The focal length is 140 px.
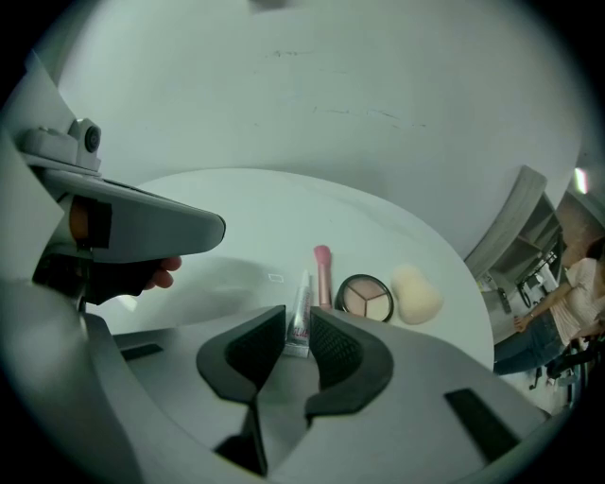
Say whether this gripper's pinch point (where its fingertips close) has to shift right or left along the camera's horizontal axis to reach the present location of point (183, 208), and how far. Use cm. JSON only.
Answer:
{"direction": "left", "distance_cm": 5.7}

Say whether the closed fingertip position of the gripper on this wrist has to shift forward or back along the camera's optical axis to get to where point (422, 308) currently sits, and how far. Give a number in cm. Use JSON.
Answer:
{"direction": "back", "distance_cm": 2.2}

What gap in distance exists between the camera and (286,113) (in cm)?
29.7

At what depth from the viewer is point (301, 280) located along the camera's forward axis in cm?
13.4

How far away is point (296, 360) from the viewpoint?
3.81 inches

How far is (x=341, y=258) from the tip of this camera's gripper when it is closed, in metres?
0.08

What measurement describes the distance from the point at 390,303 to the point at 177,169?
72.6cm

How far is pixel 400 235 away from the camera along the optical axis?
196 millimetres

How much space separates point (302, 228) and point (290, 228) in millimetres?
17

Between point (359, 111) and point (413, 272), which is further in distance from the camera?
point (359, 111)

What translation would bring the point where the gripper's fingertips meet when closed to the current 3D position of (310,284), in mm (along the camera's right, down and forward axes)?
(16, -9, 27)

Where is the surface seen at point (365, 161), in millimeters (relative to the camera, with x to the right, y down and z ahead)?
(178, -213, 347)

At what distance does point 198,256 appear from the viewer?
0.15m

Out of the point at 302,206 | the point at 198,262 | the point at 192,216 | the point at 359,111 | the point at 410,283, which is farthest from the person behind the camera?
the point at 359,111

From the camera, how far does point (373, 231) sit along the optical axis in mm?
200

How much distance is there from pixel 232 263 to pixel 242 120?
0.40 metres

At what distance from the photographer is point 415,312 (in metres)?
0.09

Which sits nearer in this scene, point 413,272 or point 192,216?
point 192,216

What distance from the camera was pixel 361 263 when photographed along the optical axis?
155 millimetres

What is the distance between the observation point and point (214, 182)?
32.2 cm

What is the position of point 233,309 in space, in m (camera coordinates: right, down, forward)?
(-0.059, 0.063, 0.110)

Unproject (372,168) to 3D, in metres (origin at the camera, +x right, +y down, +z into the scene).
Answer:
(0.204, -0.197, 0.356)

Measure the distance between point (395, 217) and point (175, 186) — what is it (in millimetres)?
559

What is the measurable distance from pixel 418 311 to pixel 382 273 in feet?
0.20

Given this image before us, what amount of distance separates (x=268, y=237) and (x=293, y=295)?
84mm

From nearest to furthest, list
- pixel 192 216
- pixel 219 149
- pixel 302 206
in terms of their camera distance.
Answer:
pixel 192 216 < pixel 302 206 < pixel 219 149

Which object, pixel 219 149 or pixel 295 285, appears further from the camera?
pixel 219 149
